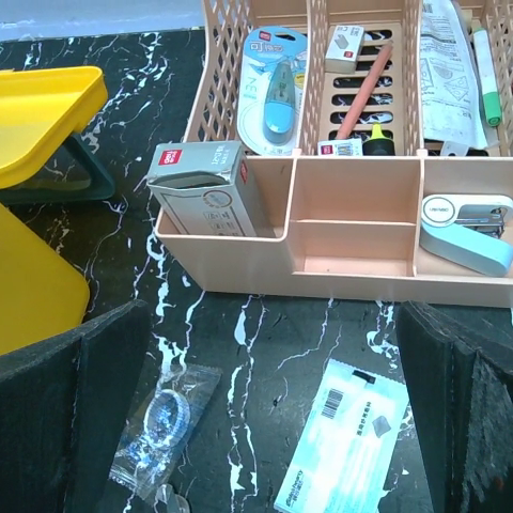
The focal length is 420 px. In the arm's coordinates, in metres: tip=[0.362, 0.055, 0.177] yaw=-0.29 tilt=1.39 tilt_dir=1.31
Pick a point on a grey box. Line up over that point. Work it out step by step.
Grey box: at (203, 184)
Spot straight below the gripper: (315, 396)
Offset right in the image ≈ -0.052 m
Offset up in the image ≈ 0.102 m
Image right, in the arm's axes = (cos(yaw), sin(yaw)) = (cos(-0.29), sin(-0.29)) = (0.958, -0.286)
Image up, in the arm's axes = (-sin(yaw), cos(yaw)) = (0.286, 0.958)
Move = offset right × image right + offset up × image up = -0.052 × (0.958, -0.286) + 0.102 × (0.286, 0.958) = (-0.021, 0.113) m
New position = tip + move = (0.362, 0.055) + (-0.021, 0.113) = (0.341, 0.168) m
Distance to move = √((-0.021)² + 0.113²) = 0.115 m
Lined up before moving (within 0.02 m)? 0.115 ≥ 0.02, so no
